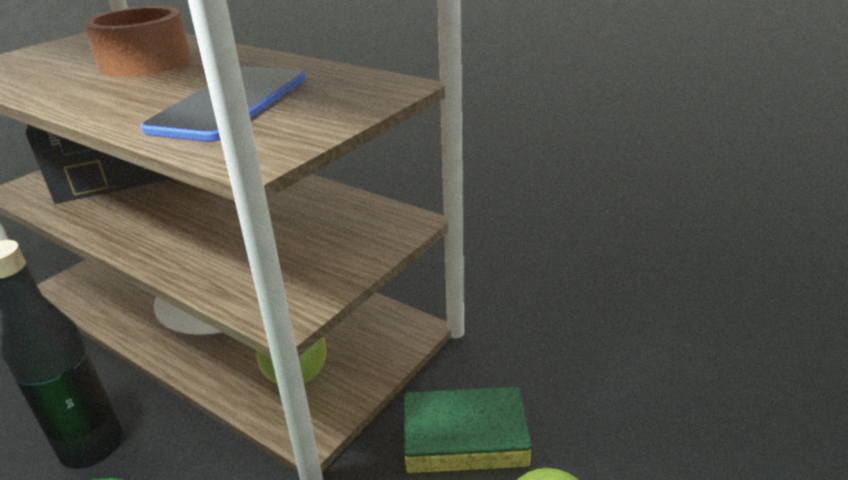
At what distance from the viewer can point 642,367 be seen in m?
0.686

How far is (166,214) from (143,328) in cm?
15.8

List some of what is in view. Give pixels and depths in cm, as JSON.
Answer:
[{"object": "sponge", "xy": [465, 430], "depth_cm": 58.8}, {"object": "bottle", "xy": [53, 368], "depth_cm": 54.3}]

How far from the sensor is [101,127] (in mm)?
527

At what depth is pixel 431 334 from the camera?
729 mm

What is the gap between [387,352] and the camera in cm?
70.6

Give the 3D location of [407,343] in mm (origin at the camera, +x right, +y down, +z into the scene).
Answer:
(-19, 117, 718)

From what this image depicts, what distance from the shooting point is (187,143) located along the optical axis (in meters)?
0.491

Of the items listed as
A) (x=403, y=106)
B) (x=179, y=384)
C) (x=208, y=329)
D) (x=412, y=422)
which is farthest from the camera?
(x=208, y=329)

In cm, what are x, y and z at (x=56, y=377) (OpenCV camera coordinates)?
(-31.8, 11.9, 54.8)

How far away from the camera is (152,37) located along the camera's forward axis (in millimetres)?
631

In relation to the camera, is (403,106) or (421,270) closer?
(403,106)

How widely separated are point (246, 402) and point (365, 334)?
152 millimetres

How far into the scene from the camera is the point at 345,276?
1.912 ft

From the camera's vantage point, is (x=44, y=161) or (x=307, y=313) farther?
(x=44, y=161)

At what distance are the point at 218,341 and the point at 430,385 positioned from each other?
255 mm

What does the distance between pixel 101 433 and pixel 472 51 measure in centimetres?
136.3

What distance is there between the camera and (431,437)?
58.2 centimetres
